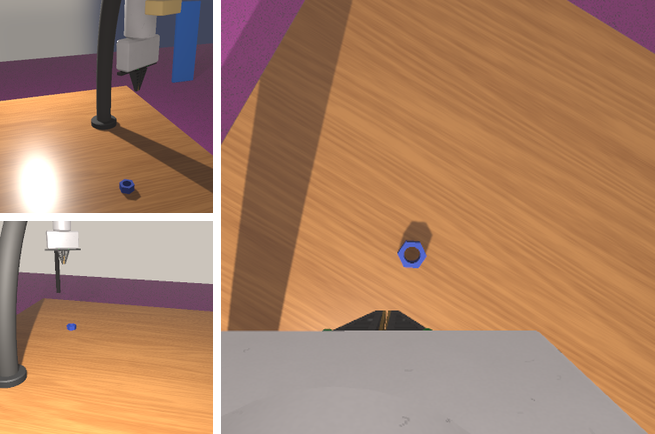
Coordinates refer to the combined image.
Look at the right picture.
What depth does the camera see the nut at in inches? 15.3
You're trying to reach the nut. Move left or right? right
